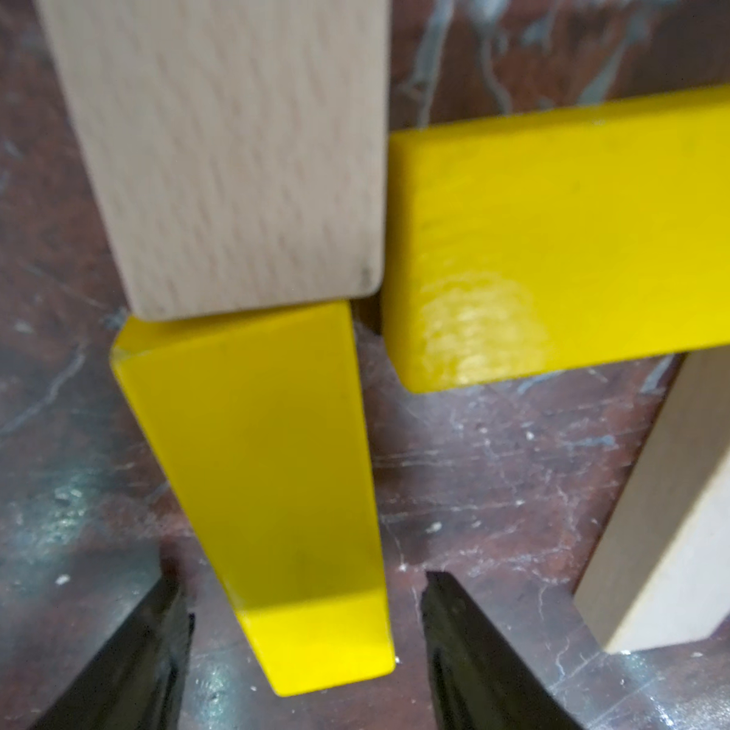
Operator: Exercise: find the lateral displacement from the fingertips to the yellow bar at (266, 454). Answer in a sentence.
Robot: The left/right gap between the gripper fingers and the yellow bar at (266, 454) measures 6mm to the left.
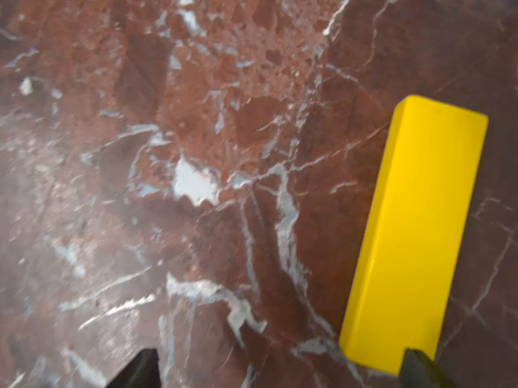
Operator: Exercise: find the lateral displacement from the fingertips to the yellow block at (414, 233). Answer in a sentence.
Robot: The left/right gap between the gripper fingers and the yellow block at (414, 233) measures 46mm to the right.
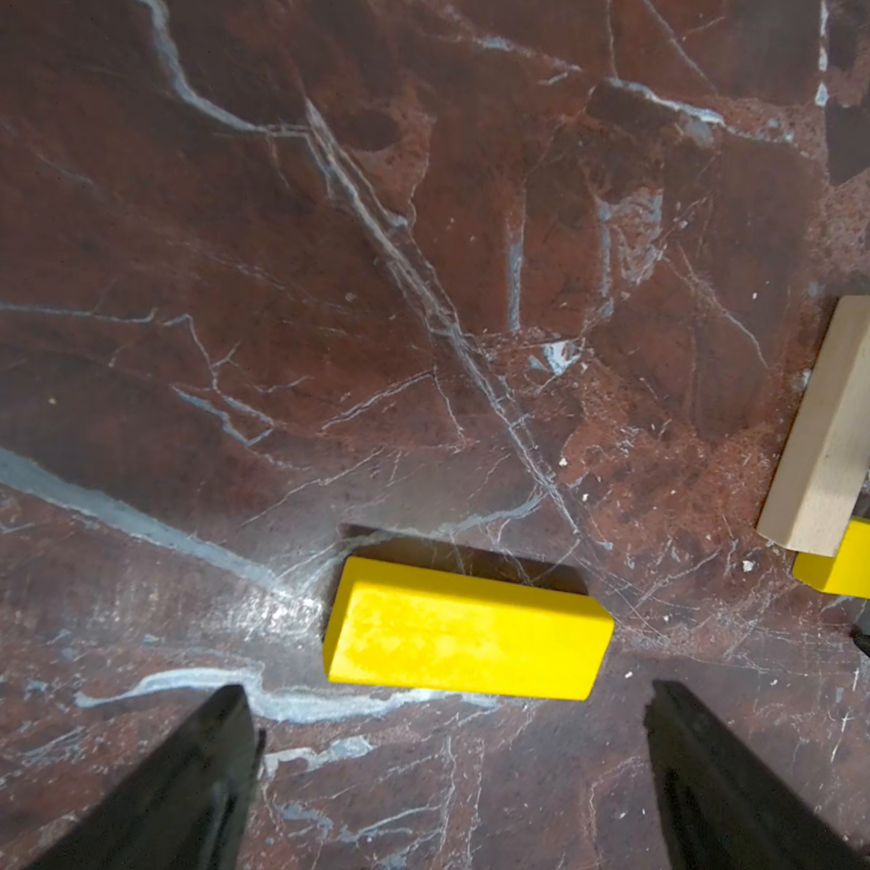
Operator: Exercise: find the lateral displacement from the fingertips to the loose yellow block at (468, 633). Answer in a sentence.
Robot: The left/right gap between the gripper fingers and the loose yellow block at (468, 633) measures 5mm to the right.
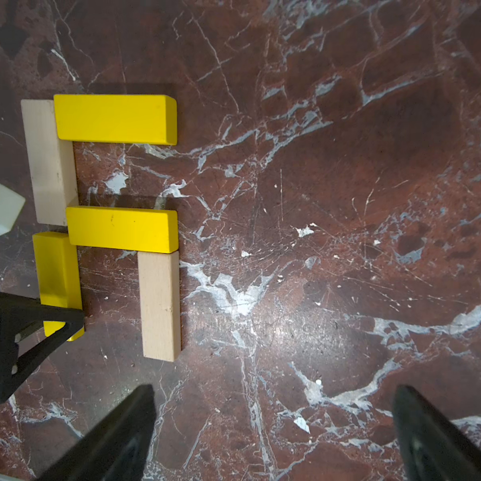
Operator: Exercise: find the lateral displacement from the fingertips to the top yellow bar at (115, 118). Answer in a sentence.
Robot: The left/right gap between the gripper fingers and the top yellow bar at (115, 118) measures 116mm to the left.
